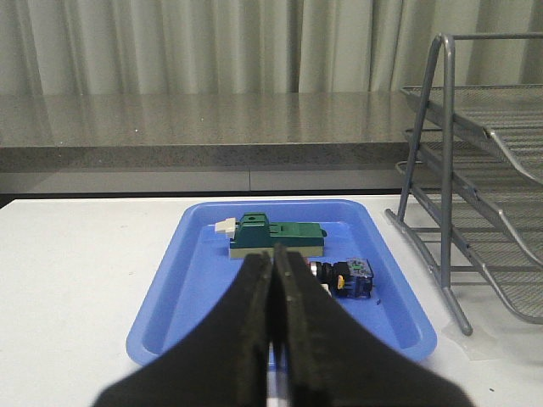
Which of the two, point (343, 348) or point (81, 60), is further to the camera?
point (81, 60)

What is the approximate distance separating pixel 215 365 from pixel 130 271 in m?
0.481

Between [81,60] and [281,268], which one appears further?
[81,60]

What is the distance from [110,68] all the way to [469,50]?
3.526 feet

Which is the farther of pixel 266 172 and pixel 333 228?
pixel 266 172

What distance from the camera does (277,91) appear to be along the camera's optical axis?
4.234 feet

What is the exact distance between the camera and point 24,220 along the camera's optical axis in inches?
25.72

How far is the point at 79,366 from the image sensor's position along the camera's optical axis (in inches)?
14.50

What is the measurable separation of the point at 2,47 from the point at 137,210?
88.4cm

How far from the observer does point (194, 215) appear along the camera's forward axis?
59.5 centimetres

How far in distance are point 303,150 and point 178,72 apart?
0.748 m

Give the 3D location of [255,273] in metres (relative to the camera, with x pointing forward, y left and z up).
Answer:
(0.102, 0.004, -0.022)

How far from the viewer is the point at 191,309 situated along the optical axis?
0.432 meters

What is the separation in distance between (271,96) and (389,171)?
0.606 metres

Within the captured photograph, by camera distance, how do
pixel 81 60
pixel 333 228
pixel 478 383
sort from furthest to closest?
pixel 81 60 > pixel 333 228 > pixel 478 383

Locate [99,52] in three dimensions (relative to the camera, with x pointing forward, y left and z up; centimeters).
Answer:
(124.7, 51.3, 39.5)

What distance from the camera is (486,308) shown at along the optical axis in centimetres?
43.4

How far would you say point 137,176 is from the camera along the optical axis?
72.4 centimetres

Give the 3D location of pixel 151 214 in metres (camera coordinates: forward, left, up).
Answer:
(0.667, 0.193, -0.047)

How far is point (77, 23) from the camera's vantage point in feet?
3.975

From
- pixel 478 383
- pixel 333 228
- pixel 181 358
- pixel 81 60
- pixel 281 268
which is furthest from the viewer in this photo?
pixel 81 60

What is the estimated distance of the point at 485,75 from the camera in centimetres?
130.5

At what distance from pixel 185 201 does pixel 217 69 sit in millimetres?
711
